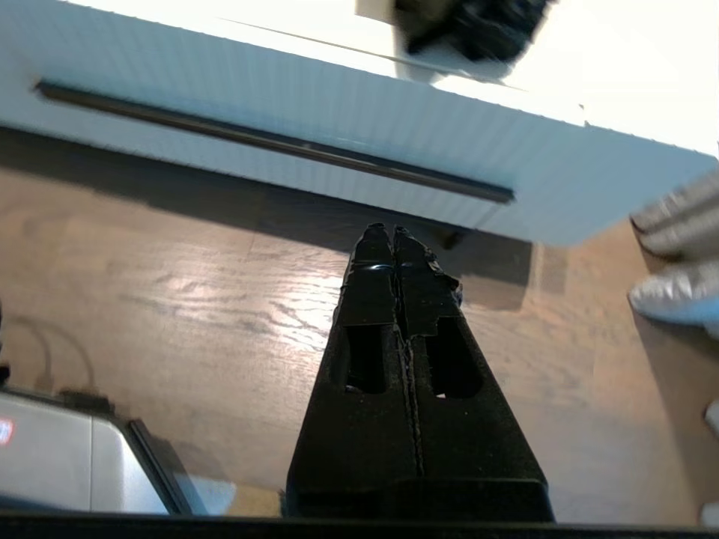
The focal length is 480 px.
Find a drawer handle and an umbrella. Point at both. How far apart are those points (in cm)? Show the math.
Drawer handle: at (267, 141), depth: about 58.4 cm
Umbrella: at (470, 25), depth: about 39.3 cm
Gap across the image: about 20.1 cm
Depth gap = 58.4 - 39.3 = 19.1 cm
Distance = sqrt(gap across the image^2 + depth gap^2) = sqrt(20.1^2 + 19.1^2) = 27.7 cm
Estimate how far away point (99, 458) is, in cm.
49.4
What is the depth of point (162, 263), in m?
0.805
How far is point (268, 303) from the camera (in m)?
0.802
